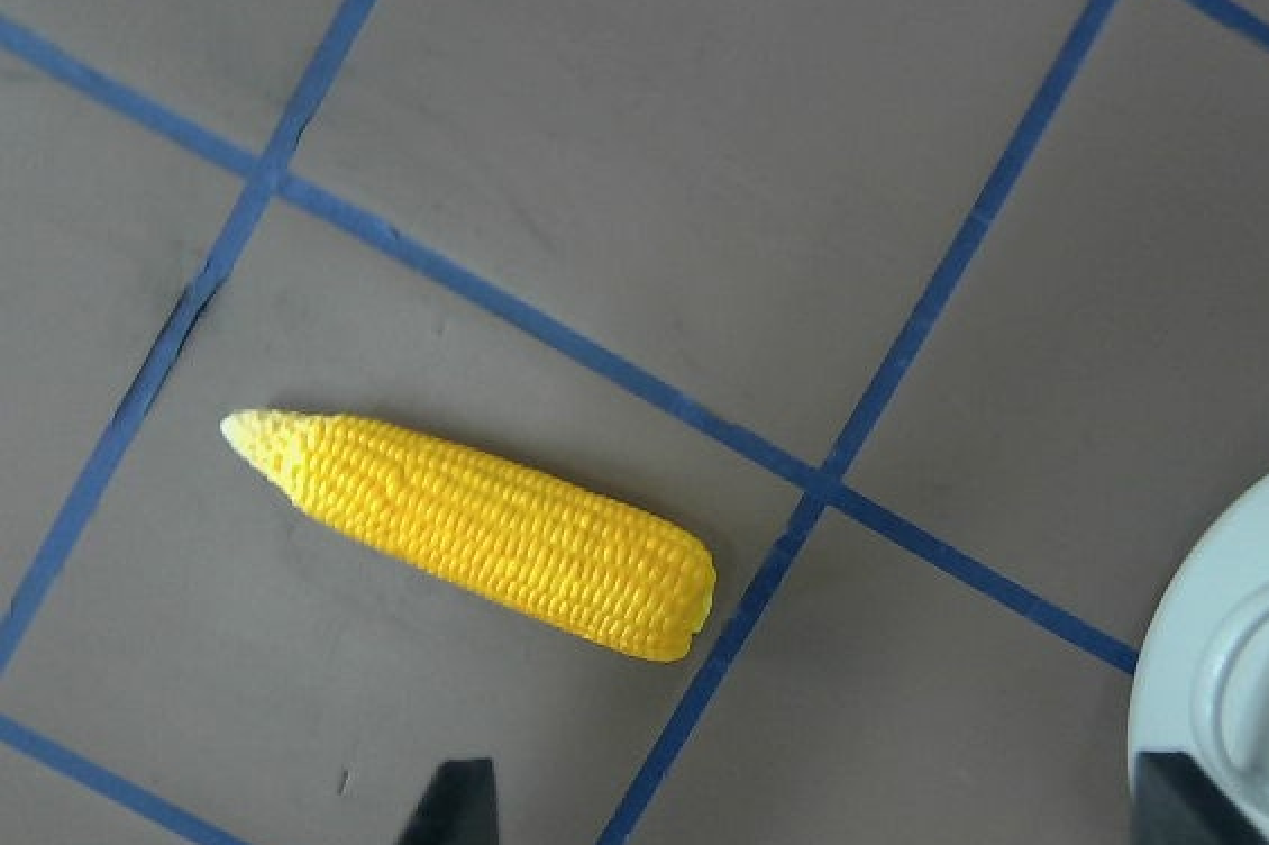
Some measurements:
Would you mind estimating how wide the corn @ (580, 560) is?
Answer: Looks like 0.045 m.
